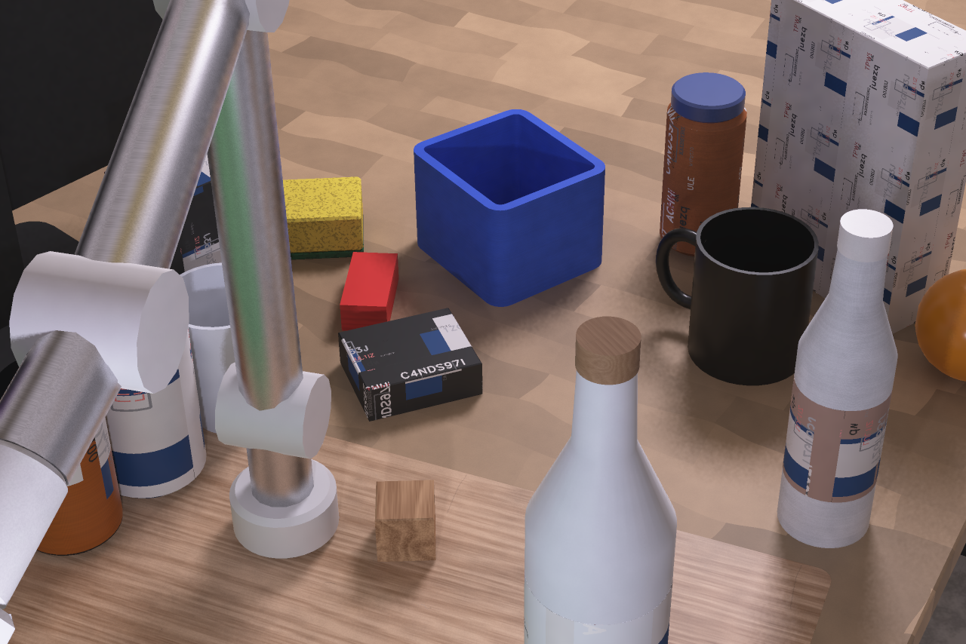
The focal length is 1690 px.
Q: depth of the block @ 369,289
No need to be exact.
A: 1.3m
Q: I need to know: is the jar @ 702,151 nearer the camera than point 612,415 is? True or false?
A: false
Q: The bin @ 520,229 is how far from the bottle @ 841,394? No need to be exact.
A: 0.3m
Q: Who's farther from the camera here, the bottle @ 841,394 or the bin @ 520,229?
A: the bin
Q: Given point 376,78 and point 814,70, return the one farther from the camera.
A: point 376,78
